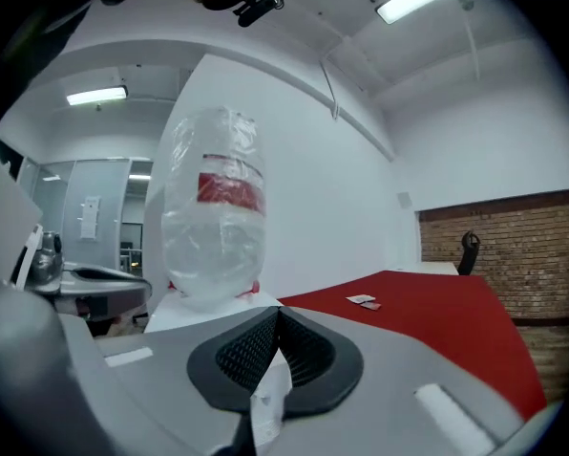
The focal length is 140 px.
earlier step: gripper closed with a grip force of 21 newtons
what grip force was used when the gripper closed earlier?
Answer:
21 newtons
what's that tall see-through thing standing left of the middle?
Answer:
it's a big clear water bottle with a red label.
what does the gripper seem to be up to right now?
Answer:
handling a crumpled white scrap
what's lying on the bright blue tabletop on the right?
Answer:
the tabletop is red, not blue; small flat packets are on it
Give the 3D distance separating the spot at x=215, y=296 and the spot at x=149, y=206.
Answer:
40.2cm
